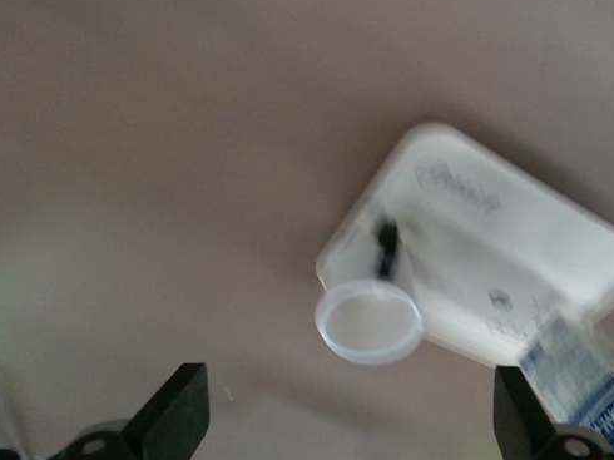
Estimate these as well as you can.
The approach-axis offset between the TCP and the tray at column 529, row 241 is 33.9 cm.
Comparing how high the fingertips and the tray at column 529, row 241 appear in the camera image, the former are lower.
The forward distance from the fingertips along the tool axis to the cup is 29.0 cm.
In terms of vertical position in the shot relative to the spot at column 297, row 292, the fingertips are further down.
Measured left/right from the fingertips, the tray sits 16.3 cm to the right.
